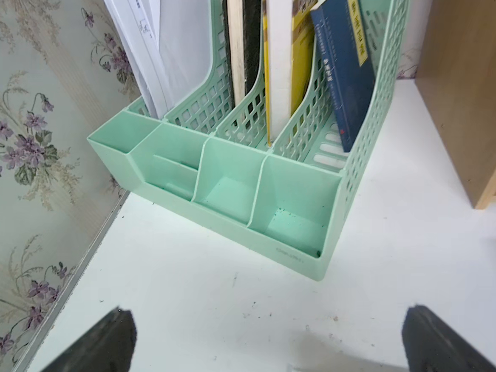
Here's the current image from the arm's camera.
Operator: sideways move needed to align with the mint-green file rack at <264, 188>? (Unit: inches)
Robot: Left 0.2 in.
Operator: Report the distance the mint-green file rack at <264, 188> lies ahead of the fingertips along the gripper's heading.
A. 3.7 in
B. 17.4 in
C. 8.0 in
D. 37.6 in
Robot: C. 8.0 in
